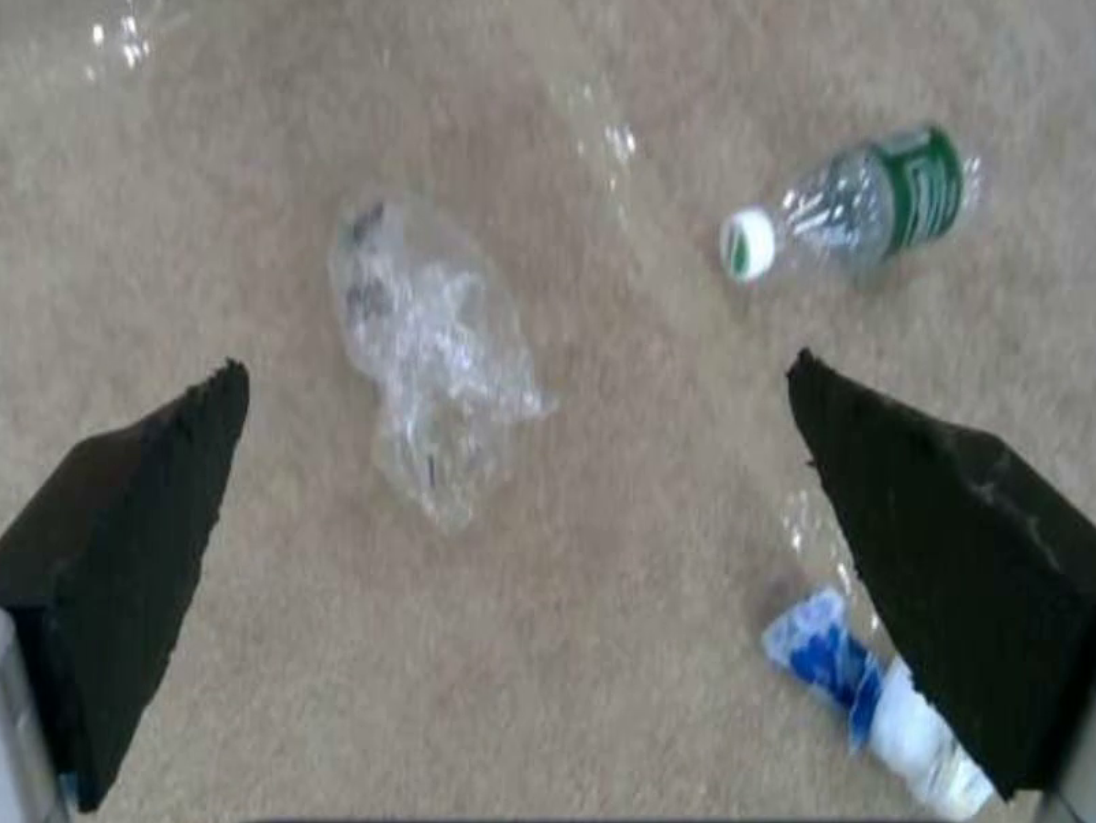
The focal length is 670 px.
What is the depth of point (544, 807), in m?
0.33
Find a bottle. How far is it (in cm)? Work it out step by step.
Position in the image: (890, 194)
Opposite edges: (726, 272), (968, 157)
Span in the image = √((968 − 726)² + (272 − 157)²) = 268 px
True span ≈ 16.0 cm
Distance = focal length × true span ÷ span in the image = 670 × 16.0 ÷ 268 = 40.0 cm
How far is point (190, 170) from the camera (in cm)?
37.4
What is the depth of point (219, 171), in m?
0.38
